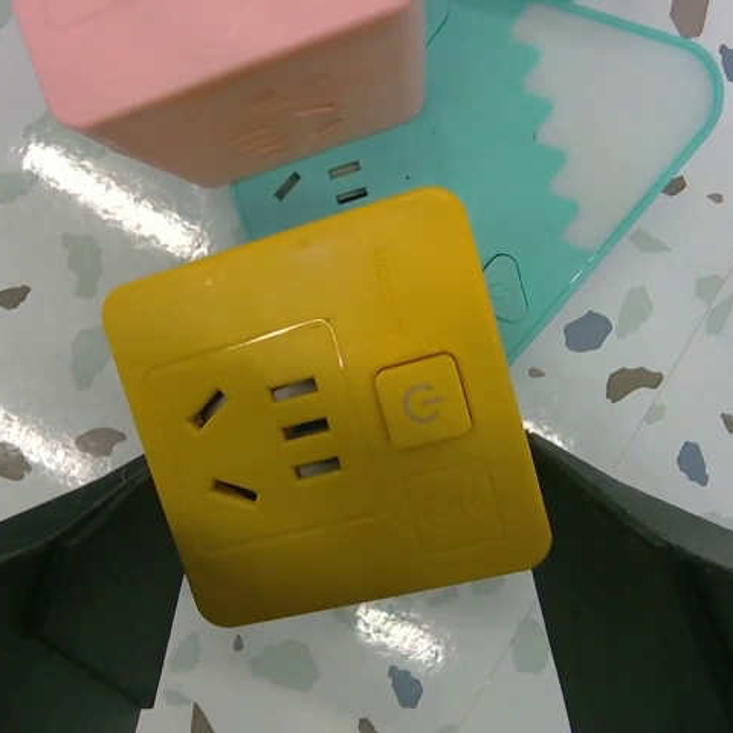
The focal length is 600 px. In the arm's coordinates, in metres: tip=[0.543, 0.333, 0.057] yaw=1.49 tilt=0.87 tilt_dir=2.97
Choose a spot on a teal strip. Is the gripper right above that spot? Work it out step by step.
Teal strip: pixel (579, 153)
Where the gripper would land: (356, 448)
Gap right in the picture ≈ 0.050 m
Gap up in the picture ≈ 0.069 m
Picture right, in the arm's axes = (cos(yaw), sin(yaw)) = (cos(1.49), sin(1.49)) = (0.081, 0.997)
Picture up, in the arm's axes = (-sin(yaw), cos(yaw)) = (-0.997, 0.081)
Move = gap right * picture right + gap up * picture up = 0.050 * (0.081, 0.997) + 0.069 * (-0.997, 0.081) = (-0.065, 0.055) m
Target = tip + move = (0.543, 0.333) + (-0.065, 0.055) = (0.478, 0.388) m
Distance to move = sqrt((-0.065)^2 + 0.055^2) = 0.085 m
Lined up (within 0.02 m)? 0.085 >= 0.02, so no
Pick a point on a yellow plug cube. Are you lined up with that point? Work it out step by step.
Yellow plug cube: pixel (327, 405)
Where the gripper would land: (356, 448)
Gap right in the picture ≈ -0.009 m
Gap up in the picture ≈ 0.014 m
Picture right, in the arm's axes = (cos(yaw), sin(yaw)) = (cos(1.49), sin(1.49)) = (0.081, 0.997)
Picture up, in the arm's axes = (-sin(yaw), cos(yaw)) = (-0.997, 0.081)
Move = gap right * picture right + gap up * picture up = -0.009 * (0.081, 0.997) + 0.014 * (-0.997, 0.081) = (-0.015, -0.008) m
Target = tip + move = (0.543, 0.333) + (-0.015, -0.008) = (0.528, 0.325) m
Distance to move = sqrt((-0.015)^2 + (-0.008)^2) = 0.017 m
Lined up (within 0.02 m)? 0.017 < 0.02, so yes
